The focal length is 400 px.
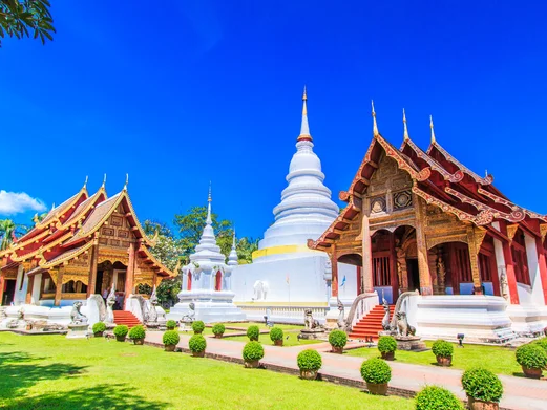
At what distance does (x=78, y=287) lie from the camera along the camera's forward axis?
67.6 ft

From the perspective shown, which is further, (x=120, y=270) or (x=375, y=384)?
(x=120, y=270)

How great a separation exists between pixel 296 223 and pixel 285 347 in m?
18.8

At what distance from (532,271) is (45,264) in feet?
71.0

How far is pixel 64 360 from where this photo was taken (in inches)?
397

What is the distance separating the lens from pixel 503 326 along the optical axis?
1320cm

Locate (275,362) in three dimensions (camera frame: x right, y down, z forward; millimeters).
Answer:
(48, 3739, 9407)

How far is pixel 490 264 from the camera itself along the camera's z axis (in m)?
15.5

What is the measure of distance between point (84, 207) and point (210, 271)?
8701 mm

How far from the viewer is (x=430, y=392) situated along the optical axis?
452 cm

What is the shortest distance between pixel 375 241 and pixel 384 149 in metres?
4.81

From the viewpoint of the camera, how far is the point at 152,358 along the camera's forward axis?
10549 millimetres

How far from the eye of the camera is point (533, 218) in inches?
622

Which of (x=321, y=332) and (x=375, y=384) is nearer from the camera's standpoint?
(x=375, y=384)

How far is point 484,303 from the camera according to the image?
1300cm

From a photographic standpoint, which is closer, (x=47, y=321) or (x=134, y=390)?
(x=134, y=390)

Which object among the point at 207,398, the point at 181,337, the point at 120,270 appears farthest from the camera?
the point at 120,270

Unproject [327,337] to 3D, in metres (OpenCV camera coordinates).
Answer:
(2.02, 5.00, 14.98)

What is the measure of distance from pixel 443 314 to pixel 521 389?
275 inches

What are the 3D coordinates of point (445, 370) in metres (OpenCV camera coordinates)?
(3.73, 3.60, 8.62)

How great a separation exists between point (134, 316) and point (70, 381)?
526 inches

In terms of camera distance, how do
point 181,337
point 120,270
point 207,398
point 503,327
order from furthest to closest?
point 120,270 → point 181,337 → point 503,327 → point 207,398

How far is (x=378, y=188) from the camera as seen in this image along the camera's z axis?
1695 cm
